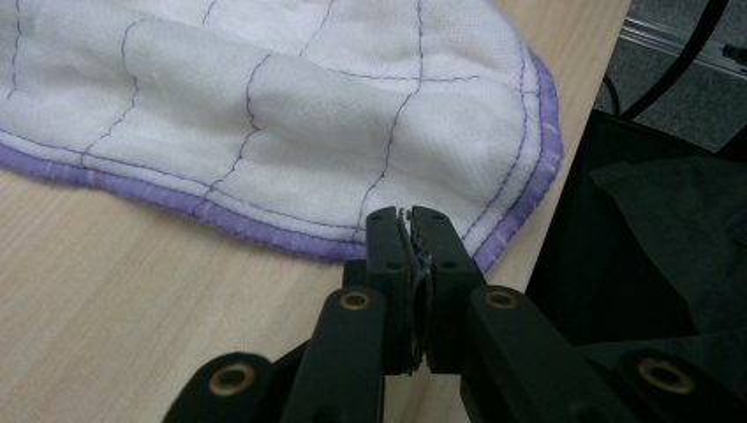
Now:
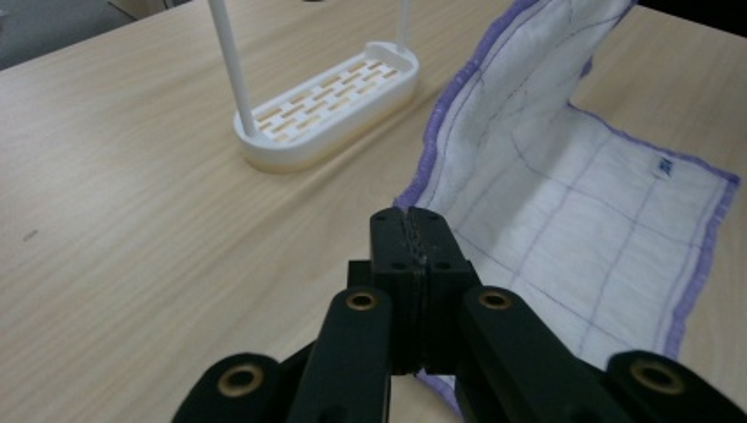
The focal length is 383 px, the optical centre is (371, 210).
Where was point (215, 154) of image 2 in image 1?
out of view
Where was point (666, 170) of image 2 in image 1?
out of view
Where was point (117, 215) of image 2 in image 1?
out of view
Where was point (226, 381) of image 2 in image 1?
on the gripper
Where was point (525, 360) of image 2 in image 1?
on the gripper
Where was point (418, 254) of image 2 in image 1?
on the gripper
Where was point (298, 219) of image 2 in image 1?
out of view
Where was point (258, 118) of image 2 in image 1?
out of view
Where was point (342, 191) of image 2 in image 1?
out of view
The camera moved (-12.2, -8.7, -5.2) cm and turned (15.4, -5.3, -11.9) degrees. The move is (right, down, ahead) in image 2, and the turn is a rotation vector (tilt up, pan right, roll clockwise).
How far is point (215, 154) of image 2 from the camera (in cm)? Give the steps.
Same point in image 1: out of view, so can't triangulate
Depth by eye ≈ 27.9 cm
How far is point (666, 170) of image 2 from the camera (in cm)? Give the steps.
Same point in image 1: out of view, so can't triangulate
Depth by eye ≈ 28.6 cm
